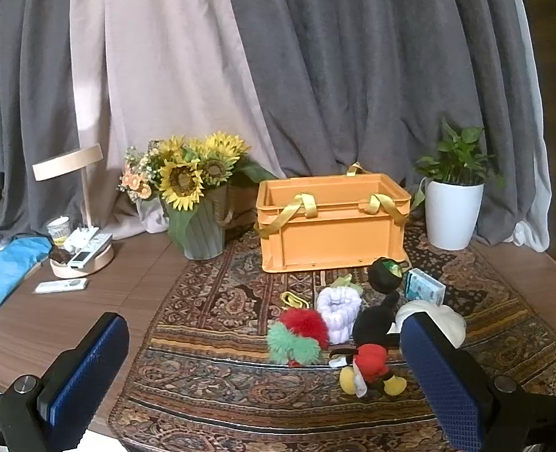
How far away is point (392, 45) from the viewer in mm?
655

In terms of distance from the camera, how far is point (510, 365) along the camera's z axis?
0.352 m

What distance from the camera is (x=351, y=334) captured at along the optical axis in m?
0.454

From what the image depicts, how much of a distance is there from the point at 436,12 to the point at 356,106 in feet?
1.020

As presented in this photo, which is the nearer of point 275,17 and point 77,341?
point 77,341

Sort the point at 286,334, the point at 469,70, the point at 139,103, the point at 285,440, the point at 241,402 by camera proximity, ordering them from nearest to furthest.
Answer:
the point at 285,440
the point at 241,402
the point at 286,334
the point at 469,70
the point at 139,103

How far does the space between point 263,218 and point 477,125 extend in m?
0.533

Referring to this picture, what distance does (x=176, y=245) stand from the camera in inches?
31.82

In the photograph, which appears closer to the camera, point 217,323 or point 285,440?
point 285,440

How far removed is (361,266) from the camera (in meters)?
0.654

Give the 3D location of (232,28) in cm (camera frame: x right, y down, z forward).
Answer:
(-11.1, -49.6, 71.5)

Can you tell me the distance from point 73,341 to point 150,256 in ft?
1.051

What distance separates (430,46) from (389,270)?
51.2 cm

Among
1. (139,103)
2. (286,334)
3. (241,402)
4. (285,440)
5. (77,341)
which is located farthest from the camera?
(139,103)

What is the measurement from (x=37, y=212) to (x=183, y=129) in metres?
0.554

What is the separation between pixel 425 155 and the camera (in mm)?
776

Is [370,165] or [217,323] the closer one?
[217,323]

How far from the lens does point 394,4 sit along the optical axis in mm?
637

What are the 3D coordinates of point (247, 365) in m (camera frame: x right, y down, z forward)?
(-0.041, 0.195, 0.431)

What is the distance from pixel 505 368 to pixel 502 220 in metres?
0.420

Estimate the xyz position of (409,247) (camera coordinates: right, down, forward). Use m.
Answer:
(0.298, 0.050, 0.707)

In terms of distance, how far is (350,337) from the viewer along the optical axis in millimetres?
460

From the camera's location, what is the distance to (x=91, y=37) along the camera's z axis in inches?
26.17
